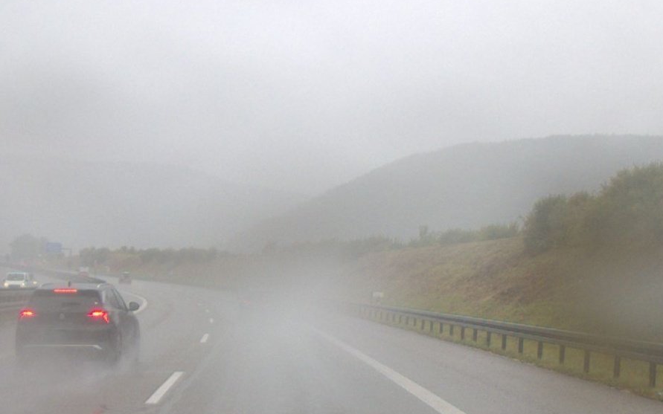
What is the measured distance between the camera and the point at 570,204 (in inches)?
2355

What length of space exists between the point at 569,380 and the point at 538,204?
42.5 m

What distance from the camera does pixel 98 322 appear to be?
20.1 m

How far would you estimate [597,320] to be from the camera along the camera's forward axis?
36.9 meters

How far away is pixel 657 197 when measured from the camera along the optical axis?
149 feet

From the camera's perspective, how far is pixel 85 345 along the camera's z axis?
1980cm

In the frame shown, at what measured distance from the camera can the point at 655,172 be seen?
158ft

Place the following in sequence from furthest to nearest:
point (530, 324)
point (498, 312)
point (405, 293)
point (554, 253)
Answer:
point (405, 293) → point (554, 253) → point (498, 312) → point (530, 324)

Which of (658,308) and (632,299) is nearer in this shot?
(658,308)

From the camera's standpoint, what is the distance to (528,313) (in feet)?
151

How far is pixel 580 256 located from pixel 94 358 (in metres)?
35.7

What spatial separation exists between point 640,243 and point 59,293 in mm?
30865

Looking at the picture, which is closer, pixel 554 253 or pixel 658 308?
pixel 658 308

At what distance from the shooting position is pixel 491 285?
59.3m

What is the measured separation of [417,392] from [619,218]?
32326 mm

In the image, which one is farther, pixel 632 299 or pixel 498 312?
pixel 498 312

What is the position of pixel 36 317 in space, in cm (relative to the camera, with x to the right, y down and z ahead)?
(-488, 175, 1982)

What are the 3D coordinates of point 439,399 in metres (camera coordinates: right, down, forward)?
(1.52, 2.58, 16.77)

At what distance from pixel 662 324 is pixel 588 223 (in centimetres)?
1993

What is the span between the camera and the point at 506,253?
68890 mm

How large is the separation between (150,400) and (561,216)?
4556 cm

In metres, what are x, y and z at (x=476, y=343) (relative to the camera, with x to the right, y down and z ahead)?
(4.12, 3.68, 33.91)

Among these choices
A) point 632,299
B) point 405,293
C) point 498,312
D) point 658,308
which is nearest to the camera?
point 658,308
